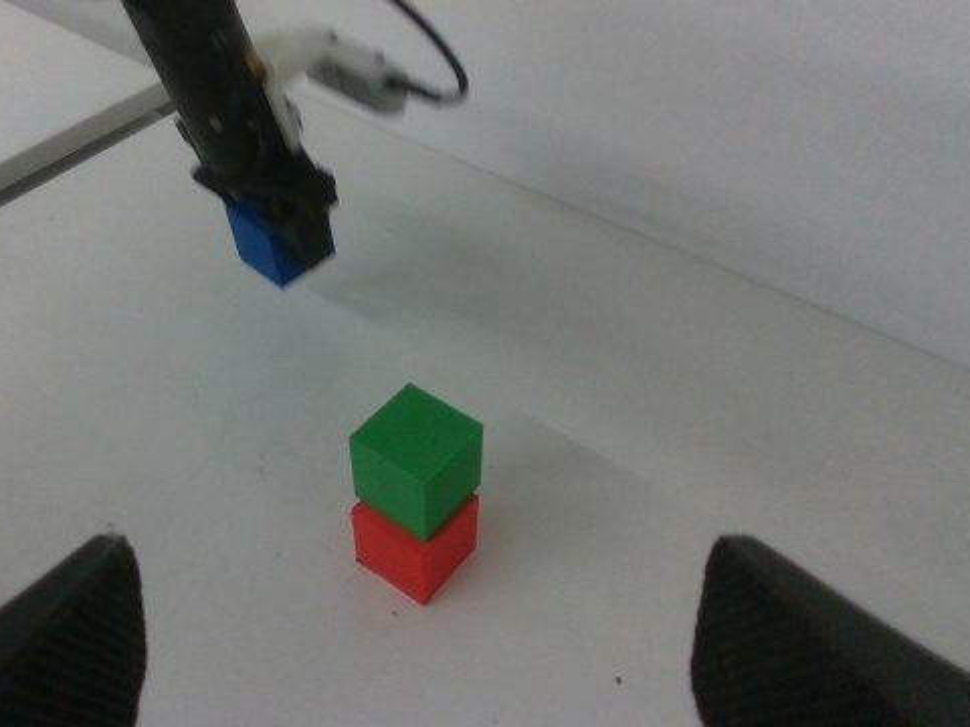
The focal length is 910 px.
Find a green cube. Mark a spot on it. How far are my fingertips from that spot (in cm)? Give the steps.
Where the fingertips would meet: at (421, 604), depth ≈ 11.9 cm
Green cube: at (417, 445), depth ≈ 45.4 cm
Forward = object depth - fingertip depth = 45.4 - 11.9 = 33.5 cm
Right of the fingertips ≈ 1.7 cm
Down from the fingertips ≈ 1.0 cm
Straight-line distance = √(forward² + right² + down²) = √(33.5² + 1.7² + 1.0²) = 33.6 cm
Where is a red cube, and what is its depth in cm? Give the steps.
Pixel: (413, 562)
Opposite edges: (356, 555), (473, 547)
Apparent size = √((473 - 356)² + (555 - 547)²) = 117 px
Real size ≈ 6.7 cm
Depth = focal length · real size / apparent size = 910 · 6.7 / 117 = 52.1 cm
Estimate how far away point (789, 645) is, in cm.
9.5
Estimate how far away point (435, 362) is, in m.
0.632
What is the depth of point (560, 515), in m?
0.545
